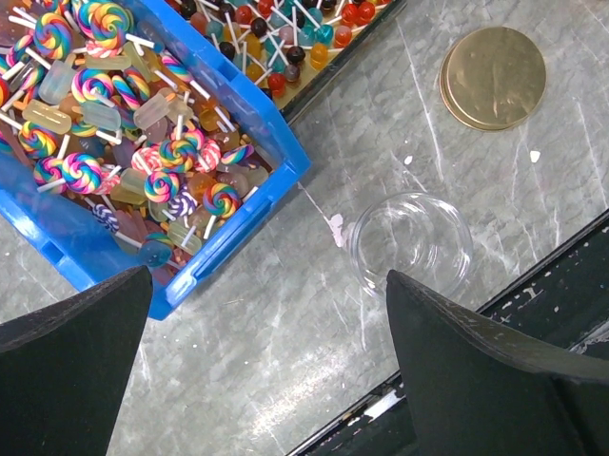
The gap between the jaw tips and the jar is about 9 inches.
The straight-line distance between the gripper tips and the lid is 11 inches.
